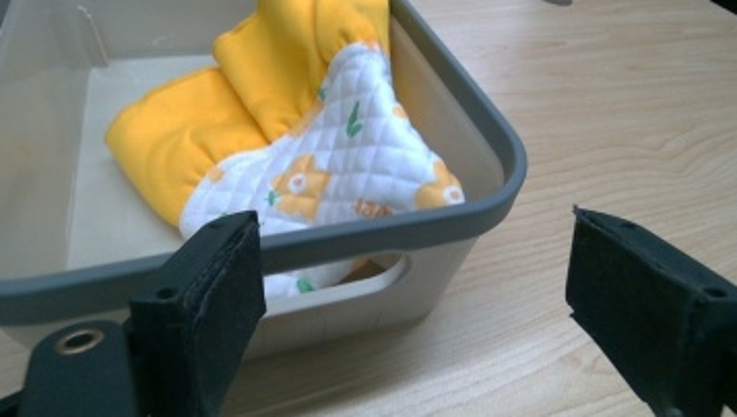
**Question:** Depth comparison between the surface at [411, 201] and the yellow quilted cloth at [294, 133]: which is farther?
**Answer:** yellow quilted cloth at [294, 133]

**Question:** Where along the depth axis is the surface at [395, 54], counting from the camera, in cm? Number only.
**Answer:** 25.0

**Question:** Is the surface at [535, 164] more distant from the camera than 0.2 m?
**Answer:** Yes.

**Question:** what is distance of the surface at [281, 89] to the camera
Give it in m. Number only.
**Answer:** 0.230

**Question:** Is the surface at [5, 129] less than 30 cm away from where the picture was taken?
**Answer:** Yes.

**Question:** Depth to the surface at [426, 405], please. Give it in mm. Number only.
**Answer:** 189

